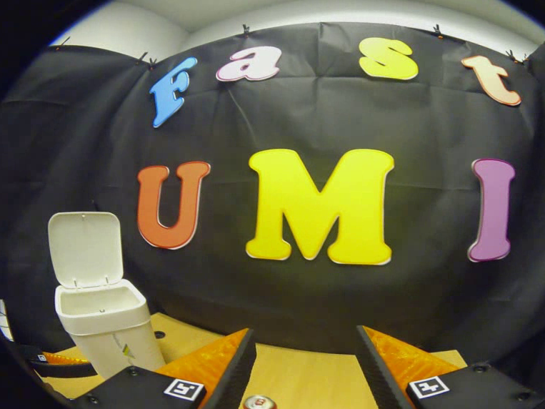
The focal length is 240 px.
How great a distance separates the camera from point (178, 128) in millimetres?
740

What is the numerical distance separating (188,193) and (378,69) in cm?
74.6

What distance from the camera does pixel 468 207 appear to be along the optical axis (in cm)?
41.7

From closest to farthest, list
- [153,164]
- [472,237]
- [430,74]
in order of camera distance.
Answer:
1. [472,237]
2. [430,74]
3. [153,164]

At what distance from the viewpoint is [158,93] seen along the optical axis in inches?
33.18

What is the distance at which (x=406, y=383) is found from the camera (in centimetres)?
5.5

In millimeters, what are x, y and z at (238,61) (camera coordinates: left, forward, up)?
(156, 719, 626)

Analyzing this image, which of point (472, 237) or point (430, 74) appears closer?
point (472, 237)

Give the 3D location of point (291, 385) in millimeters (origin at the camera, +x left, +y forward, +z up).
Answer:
(-26, 406, -509)

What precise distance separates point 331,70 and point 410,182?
0.480 meters

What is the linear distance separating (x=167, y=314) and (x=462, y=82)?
1.422 meters

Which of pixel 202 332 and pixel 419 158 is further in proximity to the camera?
pixel 202 332

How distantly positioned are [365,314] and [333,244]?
0.775ft

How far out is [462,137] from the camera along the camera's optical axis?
1.465 ft

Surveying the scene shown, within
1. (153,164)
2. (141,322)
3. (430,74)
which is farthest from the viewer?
(153,164)

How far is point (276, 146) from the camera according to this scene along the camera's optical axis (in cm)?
61.0

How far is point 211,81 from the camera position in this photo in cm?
73.8

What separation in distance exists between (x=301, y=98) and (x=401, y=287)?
656mm

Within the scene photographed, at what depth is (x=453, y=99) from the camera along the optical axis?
1.545 ft

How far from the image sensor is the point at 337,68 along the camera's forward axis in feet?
1.989

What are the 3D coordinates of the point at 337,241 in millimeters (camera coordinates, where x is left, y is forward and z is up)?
(-152, 518, -97)

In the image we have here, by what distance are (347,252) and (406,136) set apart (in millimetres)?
377

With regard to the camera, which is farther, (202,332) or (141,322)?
(202,332)
